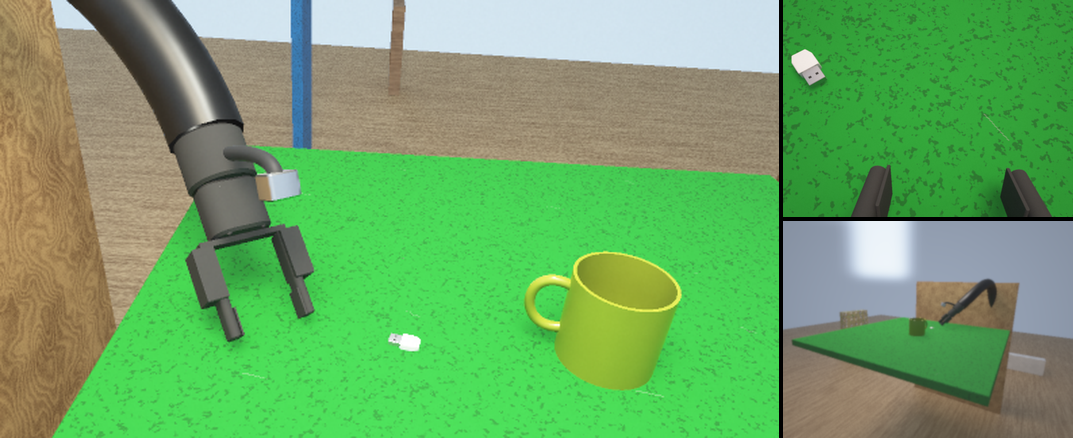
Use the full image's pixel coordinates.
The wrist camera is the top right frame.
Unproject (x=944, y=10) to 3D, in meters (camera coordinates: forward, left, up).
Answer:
(0.185, -0.015, 0.087)

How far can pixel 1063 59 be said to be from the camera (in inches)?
6.71

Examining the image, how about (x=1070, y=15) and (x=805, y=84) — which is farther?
(x=1070, y=15)

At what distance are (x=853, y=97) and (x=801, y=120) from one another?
3.6cm

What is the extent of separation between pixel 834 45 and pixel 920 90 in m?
0.078

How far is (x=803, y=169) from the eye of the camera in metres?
0.128

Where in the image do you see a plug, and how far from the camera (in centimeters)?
[808, 68], 14.8 centimeters

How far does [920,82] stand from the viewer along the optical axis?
0.156m

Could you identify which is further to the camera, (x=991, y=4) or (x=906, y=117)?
(x=991, y=4)

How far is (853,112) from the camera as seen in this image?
0.144 metres

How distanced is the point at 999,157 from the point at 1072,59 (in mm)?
107

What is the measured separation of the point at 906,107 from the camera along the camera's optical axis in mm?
147

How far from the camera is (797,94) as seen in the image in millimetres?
147

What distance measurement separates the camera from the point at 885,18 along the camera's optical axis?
178mm

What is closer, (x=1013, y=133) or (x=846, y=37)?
(x=1013, y=133)

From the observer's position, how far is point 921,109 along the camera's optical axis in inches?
5.81

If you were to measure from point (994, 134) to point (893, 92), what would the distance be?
77mm

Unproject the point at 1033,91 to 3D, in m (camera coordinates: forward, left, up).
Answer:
(0.157, -0.079, 0.013)
